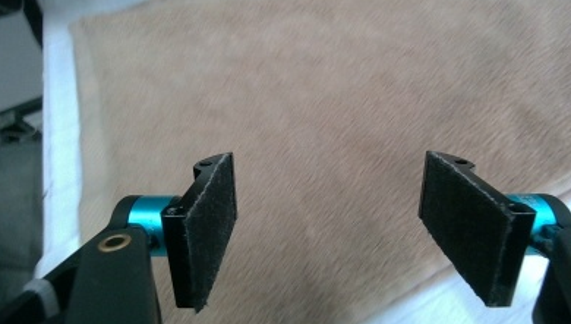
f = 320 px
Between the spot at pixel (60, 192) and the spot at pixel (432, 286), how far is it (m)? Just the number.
0.213
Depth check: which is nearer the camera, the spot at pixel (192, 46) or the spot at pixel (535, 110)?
spot at pixel (535, 110)
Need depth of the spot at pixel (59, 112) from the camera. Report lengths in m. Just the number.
0.246
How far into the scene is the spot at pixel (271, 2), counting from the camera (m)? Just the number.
0.296
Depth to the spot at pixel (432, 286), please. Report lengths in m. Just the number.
0.133
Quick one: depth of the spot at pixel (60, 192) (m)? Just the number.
0.198
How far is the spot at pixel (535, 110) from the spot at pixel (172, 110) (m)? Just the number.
0.229
